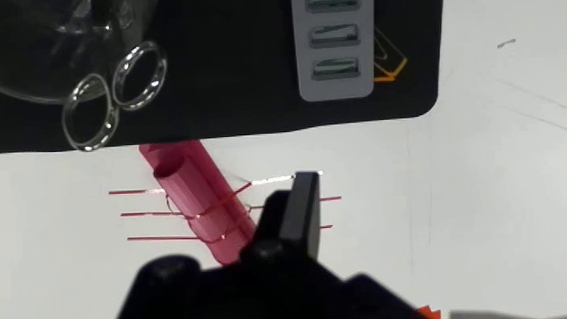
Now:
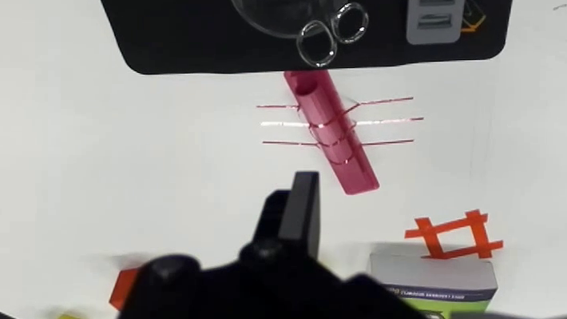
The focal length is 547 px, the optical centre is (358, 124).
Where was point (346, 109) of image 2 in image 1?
[235, 191]
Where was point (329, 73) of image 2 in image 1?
[202, 144]
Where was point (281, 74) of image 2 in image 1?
[135, 149]
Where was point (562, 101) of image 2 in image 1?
[521, 166]
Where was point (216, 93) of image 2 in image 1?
[49, 178]
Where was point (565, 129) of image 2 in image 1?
[529, 202]
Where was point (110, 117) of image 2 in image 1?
out of view
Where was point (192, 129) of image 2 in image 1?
[26, 227]
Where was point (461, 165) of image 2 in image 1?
[400, 254]
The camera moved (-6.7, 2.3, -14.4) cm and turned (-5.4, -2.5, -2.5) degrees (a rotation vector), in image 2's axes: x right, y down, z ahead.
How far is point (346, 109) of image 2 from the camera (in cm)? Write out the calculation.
In image 1: (235, 191)
Lens distortion: small
With the camera's turn undone = (235, 191) rotated by (5.4, 2.5, 2.5) degrees = (259, 134)
Shift in x = 259 - 346 = -87 px
Pixels from centre = 259 - 358 = -99 px
Depth = (focal length * move right - pixels from centre * move ahead) / shift = (547 * (-6.7) - (-99) * (-14.4)) / (-87) = (-3664.9 - 1425.6) / (-87) = -5090.5 / (-87) = 58.5 cm
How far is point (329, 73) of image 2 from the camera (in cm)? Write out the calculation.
In image 1: (202, 144)
Lens distortion: small
With the camera's turn undone = (202, 144) rotated by (5.4, 2.5, 2.5) degrees = (228, 86)
Shift in x = 228 - 329 = -101 px
Pixels from centre = 228 - 358 = -130 px
Depth = (focal length * move right - pixels from centre * move ahead) / shift = (547 * (-6.7) - (-130) * (-14.4)) / (-101) = (-3664.9 - 1872) / (-101) = -5536.9 / (-101) = 54.8 cm
